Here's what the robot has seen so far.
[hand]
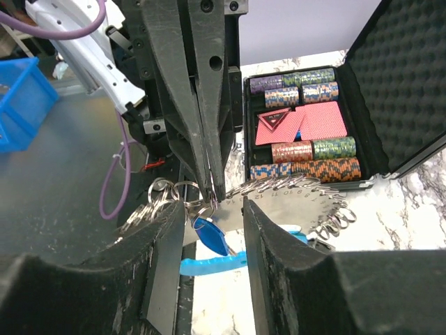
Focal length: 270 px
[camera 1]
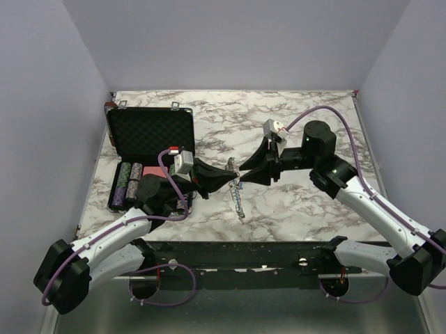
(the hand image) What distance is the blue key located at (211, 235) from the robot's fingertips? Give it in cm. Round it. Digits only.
3
